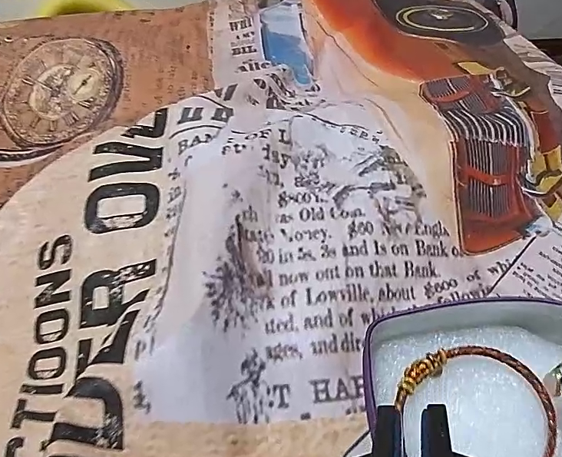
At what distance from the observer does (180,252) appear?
0.201 m

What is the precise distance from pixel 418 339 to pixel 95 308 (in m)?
0.141

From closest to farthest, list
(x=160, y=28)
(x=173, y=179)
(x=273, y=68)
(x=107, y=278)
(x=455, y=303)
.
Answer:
(x=455, y=303)
(x=107, y=278)
(x=173, y=179)
(x=273, y=68)
(x=160, y=28)

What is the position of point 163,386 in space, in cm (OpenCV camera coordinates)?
(-4.5, 5.4, 16.2)

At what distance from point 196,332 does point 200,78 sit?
1.004 ft

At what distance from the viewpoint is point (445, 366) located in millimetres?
150

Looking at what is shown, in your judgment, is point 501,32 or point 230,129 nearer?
point 230,129

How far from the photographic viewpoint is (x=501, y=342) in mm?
150

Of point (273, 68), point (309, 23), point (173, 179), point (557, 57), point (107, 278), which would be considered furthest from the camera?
point (557, 57)

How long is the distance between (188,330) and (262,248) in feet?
0.175

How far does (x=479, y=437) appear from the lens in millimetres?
130

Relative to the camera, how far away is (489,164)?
0.822ft

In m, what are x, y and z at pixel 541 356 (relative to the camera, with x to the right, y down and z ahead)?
(0.090, 0.044, 0.143)

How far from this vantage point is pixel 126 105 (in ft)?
1.315

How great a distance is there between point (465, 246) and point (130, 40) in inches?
17.54

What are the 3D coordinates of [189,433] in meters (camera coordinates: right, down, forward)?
(-0.036, 0.070, 0.156)

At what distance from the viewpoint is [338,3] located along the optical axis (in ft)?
1.739

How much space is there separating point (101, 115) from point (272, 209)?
25.4 cm

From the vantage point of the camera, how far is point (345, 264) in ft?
0.666

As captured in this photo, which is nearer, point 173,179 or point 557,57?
point 173,179

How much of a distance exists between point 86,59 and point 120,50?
0.117ft

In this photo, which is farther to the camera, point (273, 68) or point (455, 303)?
point (273, 68)

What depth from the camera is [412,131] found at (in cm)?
26.3
